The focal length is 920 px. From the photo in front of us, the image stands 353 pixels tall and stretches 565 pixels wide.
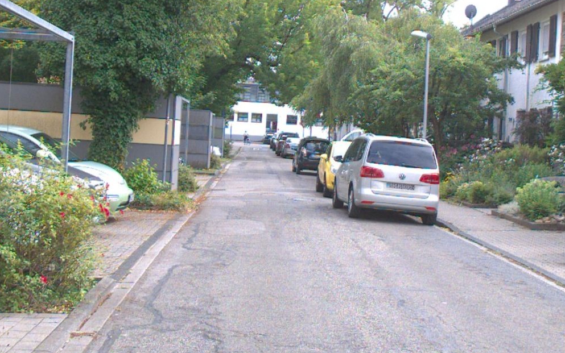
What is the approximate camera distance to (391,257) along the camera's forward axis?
12.1 metres

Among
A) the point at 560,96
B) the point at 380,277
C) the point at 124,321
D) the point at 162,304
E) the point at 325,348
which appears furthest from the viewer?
the point at 560,96

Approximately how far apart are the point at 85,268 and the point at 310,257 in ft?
13.1

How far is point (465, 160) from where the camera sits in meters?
28.9

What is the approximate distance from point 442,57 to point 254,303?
21.3m

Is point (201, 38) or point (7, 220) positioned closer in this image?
point (7, 220)

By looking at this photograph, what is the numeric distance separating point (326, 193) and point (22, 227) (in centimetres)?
1701

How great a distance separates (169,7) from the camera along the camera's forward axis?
59.9 ft

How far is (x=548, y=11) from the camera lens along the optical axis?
2956 cm

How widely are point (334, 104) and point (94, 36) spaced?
61.6 feet

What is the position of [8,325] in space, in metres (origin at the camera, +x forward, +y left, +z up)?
(7.20, 2.13, -1.11)

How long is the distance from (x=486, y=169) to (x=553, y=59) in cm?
686

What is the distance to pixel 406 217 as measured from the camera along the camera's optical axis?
19.7 m

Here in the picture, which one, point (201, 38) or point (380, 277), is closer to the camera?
point (380, 277)

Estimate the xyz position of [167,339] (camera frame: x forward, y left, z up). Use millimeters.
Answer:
(7055, 874, -1184)

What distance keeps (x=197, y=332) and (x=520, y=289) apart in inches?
177

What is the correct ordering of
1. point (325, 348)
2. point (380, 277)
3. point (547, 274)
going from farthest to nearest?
point (547, 274) > point (380, 277) > point (325, 348)

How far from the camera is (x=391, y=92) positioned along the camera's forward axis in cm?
3128

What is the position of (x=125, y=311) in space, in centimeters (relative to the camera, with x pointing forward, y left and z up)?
(812, 138, -113)

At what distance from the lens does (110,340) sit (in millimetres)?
6846

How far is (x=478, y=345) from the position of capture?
7157 millimetres

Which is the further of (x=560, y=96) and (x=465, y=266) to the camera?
(x=560, y=96)

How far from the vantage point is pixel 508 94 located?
29730 millimetres
